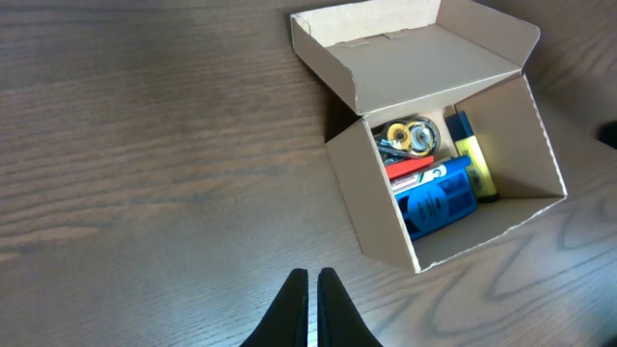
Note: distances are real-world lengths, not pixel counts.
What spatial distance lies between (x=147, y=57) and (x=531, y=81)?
50.2 cm

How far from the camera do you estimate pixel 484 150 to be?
0.379 m

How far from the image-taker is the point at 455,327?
37.0 centimetres

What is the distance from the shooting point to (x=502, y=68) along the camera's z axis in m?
0.311

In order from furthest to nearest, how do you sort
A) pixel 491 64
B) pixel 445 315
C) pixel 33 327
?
pixel 445 315 → pixel 491 64 → pixel 33 327

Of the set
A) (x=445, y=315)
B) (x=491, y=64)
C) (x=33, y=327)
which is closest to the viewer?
(x=33, y=327)

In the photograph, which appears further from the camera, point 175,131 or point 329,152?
point 329,152

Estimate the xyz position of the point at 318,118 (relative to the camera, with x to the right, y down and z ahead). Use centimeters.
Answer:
(0.9, -6.2, 34.9)

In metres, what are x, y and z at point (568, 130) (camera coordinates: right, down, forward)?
(0.382, -0.065, 0.459)

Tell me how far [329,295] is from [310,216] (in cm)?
26.1

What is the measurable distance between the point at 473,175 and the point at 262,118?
265 mm

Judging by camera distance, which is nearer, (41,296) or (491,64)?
(41,296)

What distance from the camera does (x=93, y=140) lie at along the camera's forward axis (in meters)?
0.285

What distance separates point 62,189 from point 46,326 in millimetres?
115

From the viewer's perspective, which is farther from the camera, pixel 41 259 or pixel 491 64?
pixel 491 64

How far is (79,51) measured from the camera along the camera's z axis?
289 mm

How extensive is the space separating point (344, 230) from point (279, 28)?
236 mm

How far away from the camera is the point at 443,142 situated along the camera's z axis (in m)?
0.391

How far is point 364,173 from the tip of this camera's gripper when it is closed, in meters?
0.195

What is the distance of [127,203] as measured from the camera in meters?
0.287

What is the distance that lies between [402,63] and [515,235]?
27.7cm

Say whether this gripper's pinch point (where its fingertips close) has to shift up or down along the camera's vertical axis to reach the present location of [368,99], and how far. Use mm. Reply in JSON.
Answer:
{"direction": "up", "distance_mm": 98}

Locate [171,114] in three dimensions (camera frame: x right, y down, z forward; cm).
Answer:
(-13.7, -5.9, 30.6)

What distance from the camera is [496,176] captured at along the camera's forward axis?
375mm

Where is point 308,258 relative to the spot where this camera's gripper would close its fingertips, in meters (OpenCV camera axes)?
(-0.002, 0.055, 0.234)

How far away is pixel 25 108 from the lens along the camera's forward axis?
27.3 cm

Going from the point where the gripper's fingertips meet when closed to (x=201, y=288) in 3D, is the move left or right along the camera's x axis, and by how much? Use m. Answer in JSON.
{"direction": "left", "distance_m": 0.103}
